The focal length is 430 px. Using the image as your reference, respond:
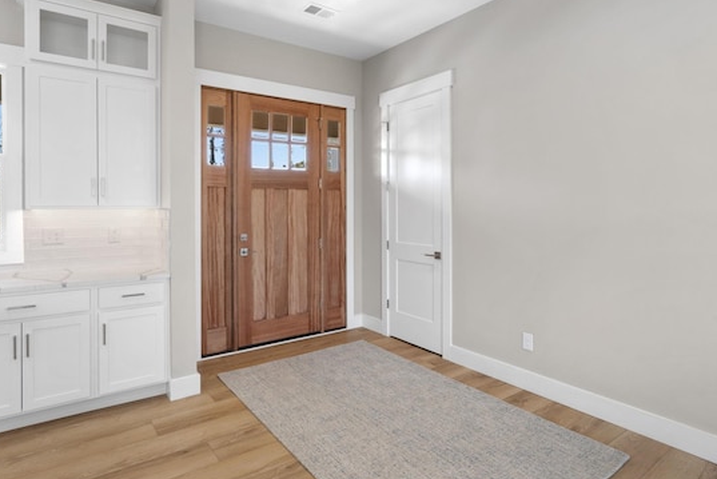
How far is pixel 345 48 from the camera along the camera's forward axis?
4227mm

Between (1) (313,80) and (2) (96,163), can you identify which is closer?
(2) (96,163)

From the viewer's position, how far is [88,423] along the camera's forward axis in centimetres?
264

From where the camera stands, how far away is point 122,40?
3.04 meters

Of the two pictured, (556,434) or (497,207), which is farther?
(497,207)

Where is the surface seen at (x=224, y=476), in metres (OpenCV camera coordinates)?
(-0.67, 1.18, 2.15)

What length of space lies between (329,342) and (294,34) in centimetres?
294

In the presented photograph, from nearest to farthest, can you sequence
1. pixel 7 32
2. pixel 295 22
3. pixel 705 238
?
pixel 705 238 < pixel 7 32 < pixel 295 22

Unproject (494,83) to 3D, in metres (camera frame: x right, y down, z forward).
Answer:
(1.04, -1.20, 3.27)

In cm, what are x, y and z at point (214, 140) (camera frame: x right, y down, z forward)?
(-128, -88, 370)

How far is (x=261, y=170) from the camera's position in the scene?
396 centimetres

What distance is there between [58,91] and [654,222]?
3809 mm

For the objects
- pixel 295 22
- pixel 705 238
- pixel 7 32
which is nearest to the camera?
pixel 705 238

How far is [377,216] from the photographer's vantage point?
448 cm

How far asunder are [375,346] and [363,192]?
1619 mm

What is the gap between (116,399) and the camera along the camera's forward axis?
9.45 feet

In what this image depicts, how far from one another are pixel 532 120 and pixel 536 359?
170 cm

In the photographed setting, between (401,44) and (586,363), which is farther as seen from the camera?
(401,44)

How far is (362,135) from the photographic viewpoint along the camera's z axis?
15.1 feet

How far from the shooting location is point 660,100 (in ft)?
7.96

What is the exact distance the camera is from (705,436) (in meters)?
2.33

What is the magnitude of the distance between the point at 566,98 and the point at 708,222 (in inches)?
43.8

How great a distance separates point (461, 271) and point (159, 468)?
2.51 metres
